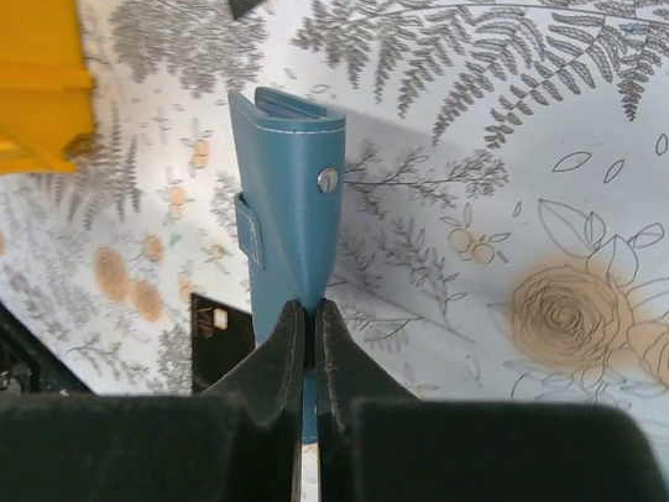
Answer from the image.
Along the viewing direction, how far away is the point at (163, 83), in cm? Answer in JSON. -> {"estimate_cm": 27.0}
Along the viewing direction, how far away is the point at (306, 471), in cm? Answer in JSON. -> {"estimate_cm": 7.9}
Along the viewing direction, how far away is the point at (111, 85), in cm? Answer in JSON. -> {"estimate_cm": 29.5}
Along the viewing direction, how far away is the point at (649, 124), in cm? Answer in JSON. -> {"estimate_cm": 15.7}
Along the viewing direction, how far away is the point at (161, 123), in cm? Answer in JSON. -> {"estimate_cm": 27.8}
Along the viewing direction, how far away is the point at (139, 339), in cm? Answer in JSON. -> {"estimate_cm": 33.5}
